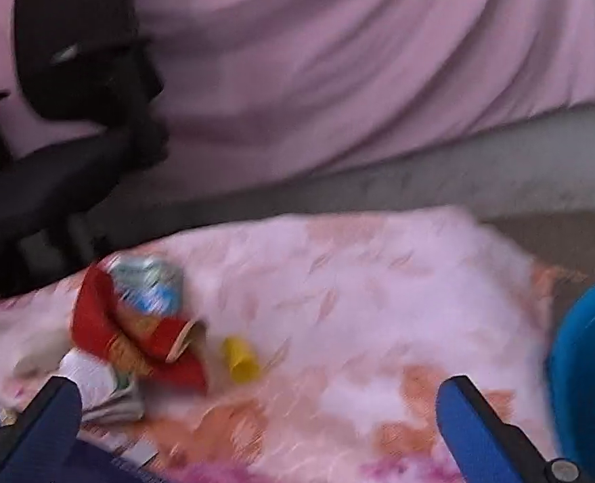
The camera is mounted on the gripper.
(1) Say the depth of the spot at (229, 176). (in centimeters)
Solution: Around 109.6 cm
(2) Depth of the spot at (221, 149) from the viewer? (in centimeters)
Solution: Around 106.3 cm
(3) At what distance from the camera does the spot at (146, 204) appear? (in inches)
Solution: Around 44.8 in
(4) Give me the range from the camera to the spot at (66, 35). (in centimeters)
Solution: Around 79.4 cm
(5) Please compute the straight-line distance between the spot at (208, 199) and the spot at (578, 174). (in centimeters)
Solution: Around 115.5 cm
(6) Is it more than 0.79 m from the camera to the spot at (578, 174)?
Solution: Yep
